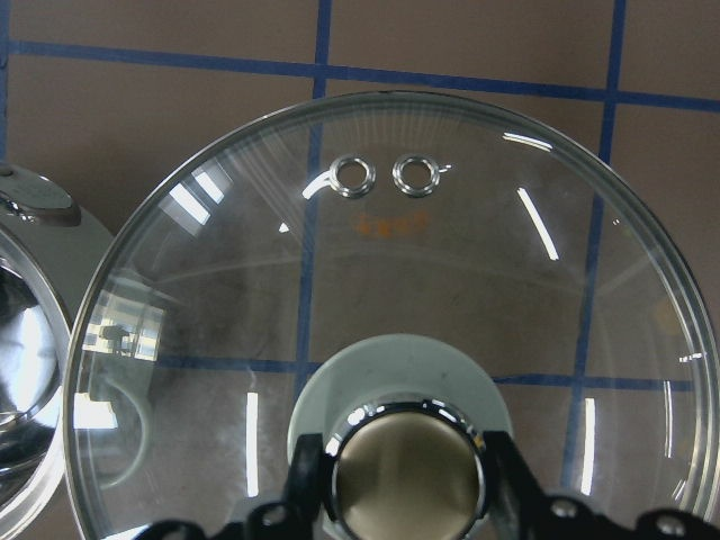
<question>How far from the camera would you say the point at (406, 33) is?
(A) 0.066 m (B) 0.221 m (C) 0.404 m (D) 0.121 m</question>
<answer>C</answer>
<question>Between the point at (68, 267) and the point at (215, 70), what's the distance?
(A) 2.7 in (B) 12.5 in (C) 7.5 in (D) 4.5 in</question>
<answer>C</answer>
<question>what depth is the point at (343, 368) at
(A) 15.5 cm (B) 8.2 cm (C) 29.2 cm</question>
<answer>A</answer>
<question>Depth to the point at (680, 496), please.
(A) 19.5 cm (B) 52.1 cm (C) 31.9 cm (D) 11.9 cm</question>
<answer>A</answer>
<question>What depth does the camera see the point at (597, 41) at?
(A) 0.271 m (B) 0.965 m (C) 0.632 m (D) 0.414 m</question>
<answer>D</answer>
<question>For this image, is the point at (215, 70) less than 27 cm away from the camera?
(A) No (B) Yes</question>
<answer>A</answer>
